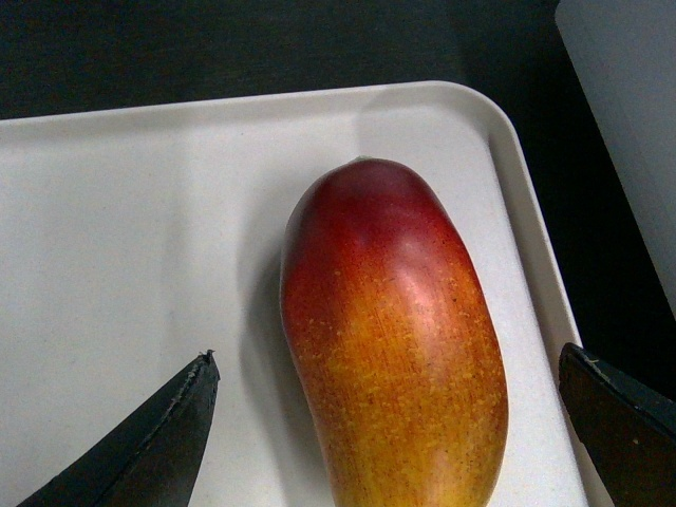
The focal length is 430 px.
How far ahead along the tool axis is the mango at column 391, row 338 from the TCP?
0.007 m

